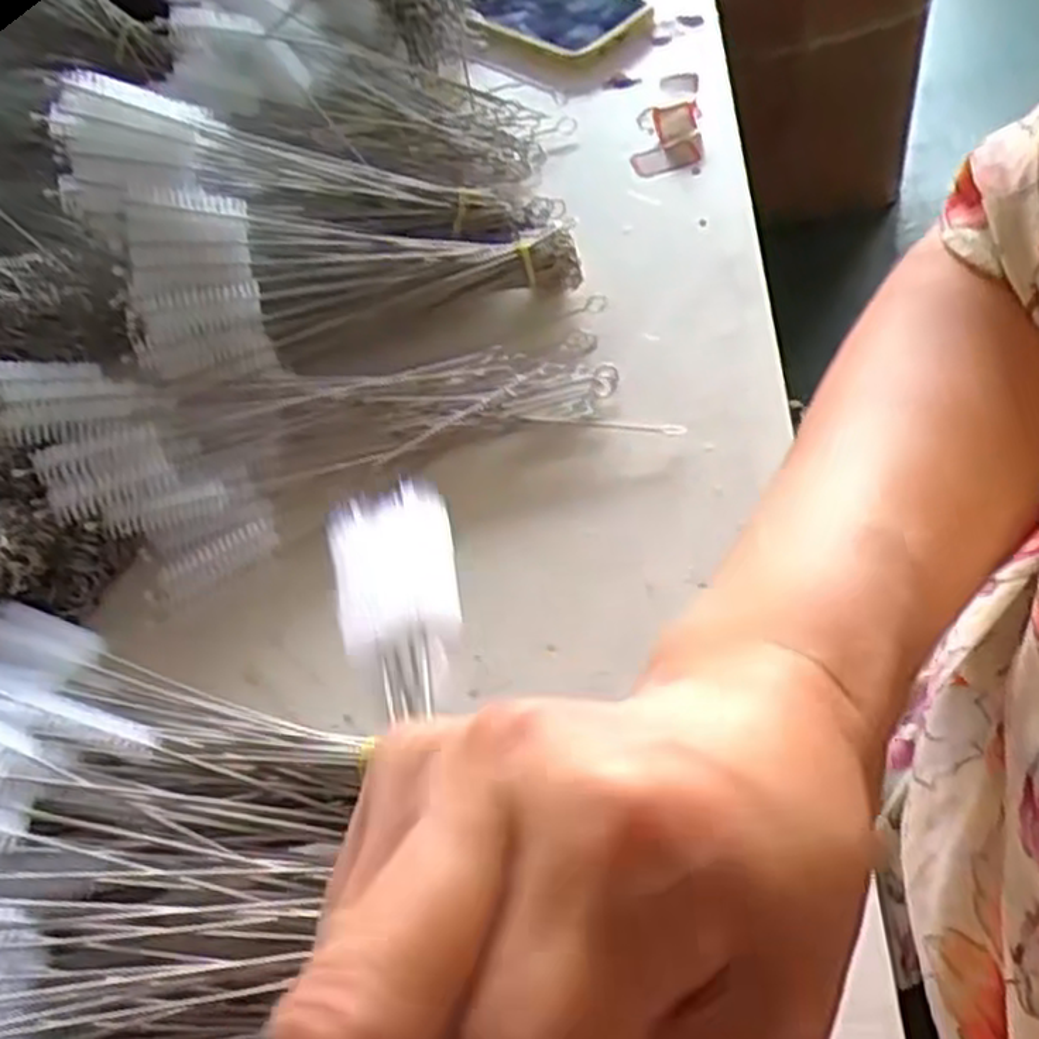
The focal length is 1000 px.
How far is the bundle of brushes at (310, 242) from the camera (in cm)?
44.5
